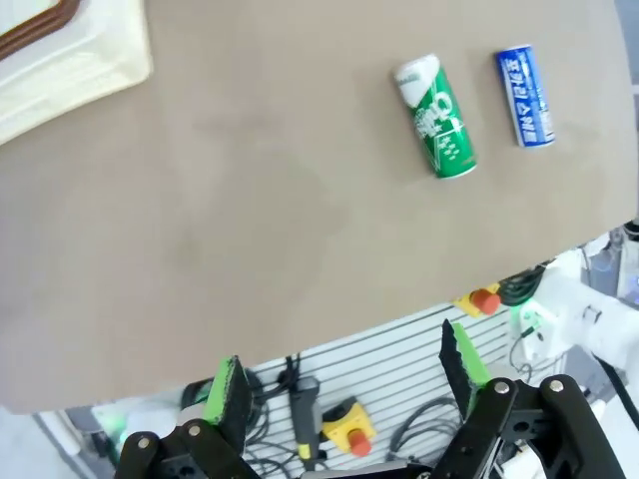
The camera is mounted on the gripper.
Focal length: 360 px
### From where this photo was taken, how far away is the spot at pixel x=269, y=379 (millimeters)?
587 mm

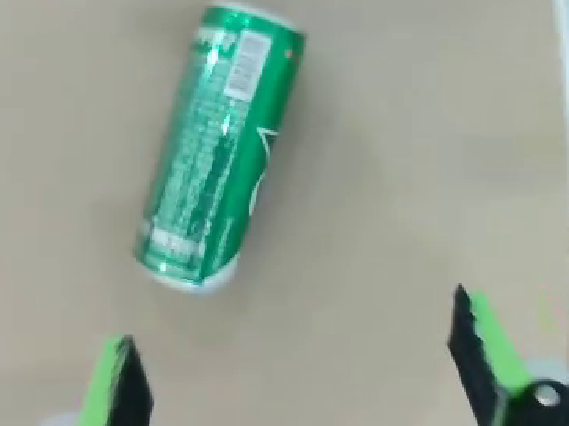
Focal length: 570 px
### From where this photo was taken, how far away is the spot at pixel x=71, y=210 (millimeters)?
301 mm

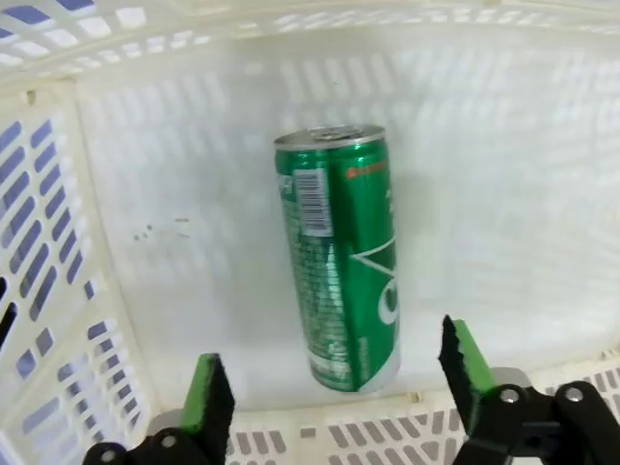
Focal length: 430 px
### From where this photo was taken, how far away is the spot at pixel x=254, y=248 (millimeters)?
238 mm

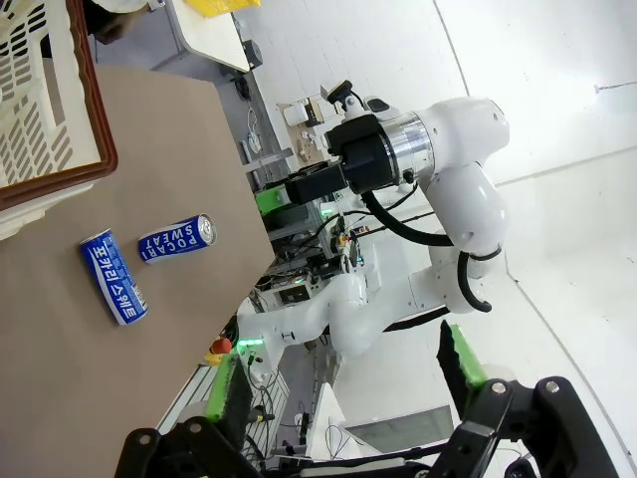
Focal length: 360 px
### From where this photo was taken, how far away is the spot at pixel x=566, y=216 (millimeters)?
3983 mm

